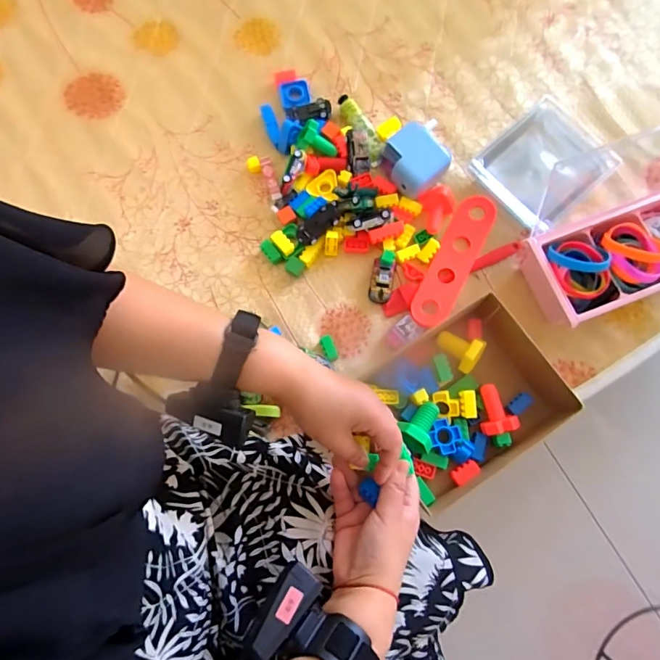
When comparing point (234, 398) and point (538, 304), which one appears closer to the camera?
point (234, 398)

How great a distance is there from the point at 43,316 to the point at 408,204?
1.623ft

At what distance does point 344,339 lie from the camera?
606 millimetres

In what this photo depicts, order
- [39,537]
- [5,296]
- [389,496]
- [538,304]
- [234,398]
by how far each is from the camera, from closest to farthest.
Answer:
[39,537]
[5,296]
[234,398]
[389,496]
[538,304]

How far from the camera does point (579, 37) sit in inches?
27.18

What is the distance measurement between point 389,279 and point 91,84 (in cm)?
54.0

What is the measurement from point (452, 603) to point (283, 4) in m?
0.852

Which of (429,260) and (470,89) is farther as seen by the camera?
(470,89)

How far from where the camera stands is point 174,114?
0.680 m

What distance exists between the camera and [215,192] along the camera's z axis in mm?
654

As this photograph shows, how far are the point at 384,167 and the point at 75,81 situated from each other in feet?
1.587

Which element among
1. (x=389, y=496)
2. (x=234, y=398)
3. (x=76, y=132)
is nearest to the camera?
(x=234, y=398)

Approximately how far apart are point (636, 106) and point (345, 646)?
2.589ft

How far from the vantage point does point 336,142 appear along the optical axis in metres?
0.642

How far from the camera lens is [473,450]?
20.60 inches

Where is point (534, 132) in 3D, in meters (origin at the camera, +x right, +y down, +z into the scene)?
(0.289, -0.279, 0.635)

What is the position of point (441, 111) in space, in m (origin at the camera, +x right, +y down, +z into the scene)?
(0.166, -0.326, 0.669)

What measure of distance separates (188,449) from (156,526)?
110mm

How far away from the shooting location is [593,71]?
67.3cm

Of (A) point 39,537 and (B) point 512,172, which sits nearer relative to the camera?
(A) point 39,537

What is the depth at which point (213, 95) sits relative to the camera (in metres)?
0.695

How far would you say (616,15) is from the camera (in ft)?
2.289

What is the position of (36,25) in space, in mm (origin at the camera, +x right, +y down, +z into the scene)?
(-461, -480, 707)
